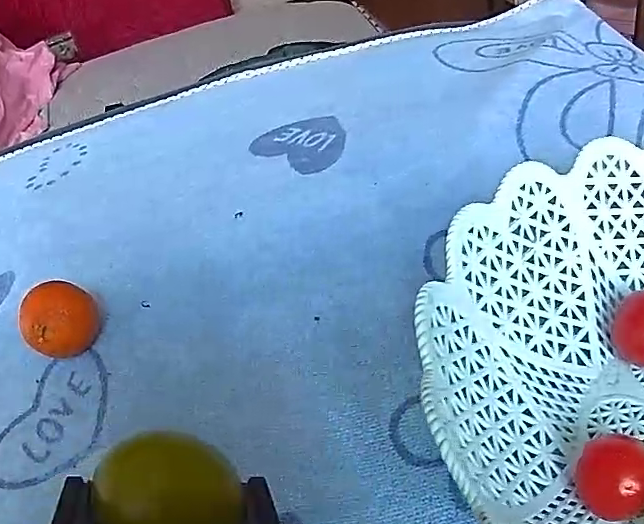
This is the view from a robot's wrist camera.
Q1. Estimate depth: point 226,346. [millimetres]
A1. Roughly 269 millimetres.

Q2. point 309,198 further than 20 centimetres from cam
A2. Yes.

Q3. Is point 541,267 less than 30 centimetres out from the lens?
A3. Yes.

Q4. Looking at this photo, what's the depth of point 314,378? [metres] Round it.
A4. Roughly 0.25 metres.

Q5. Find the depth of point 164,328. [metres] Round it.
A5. Roughly 0.28 metres.

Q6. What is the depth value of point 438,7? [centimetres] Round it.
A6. Roughly 315 centimetres.

